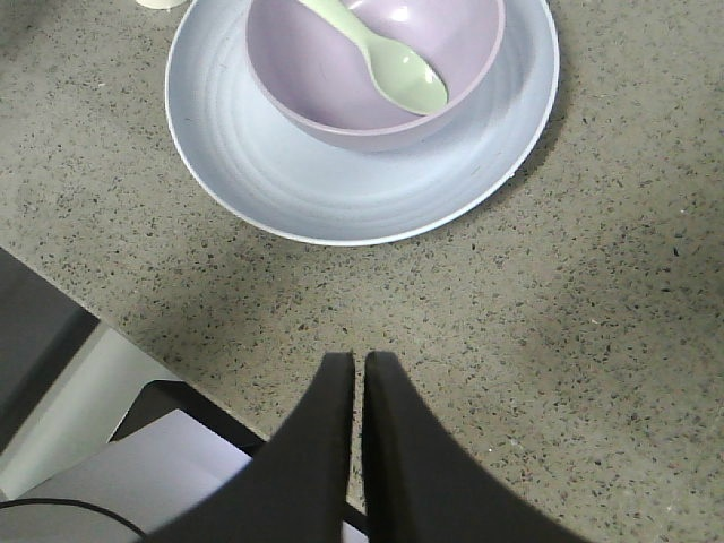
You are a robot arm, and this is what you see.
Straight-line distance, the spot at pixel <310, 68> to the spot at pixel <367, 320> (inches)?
Approximately 6.0 in
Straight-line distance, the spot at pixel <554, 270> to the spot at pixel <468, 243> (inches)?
Approximately 1.7 in
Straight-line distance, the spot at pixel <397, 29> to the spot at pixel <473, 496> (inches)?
Approximately 12.4 in
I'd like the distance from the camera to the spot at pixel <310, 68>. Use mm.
Approximately 328 mm
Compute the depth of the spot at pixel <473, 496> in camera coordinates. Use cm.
Approximately 6.8 cm
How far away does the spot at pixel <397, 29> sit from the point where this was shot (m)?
Approximately 0.335 m
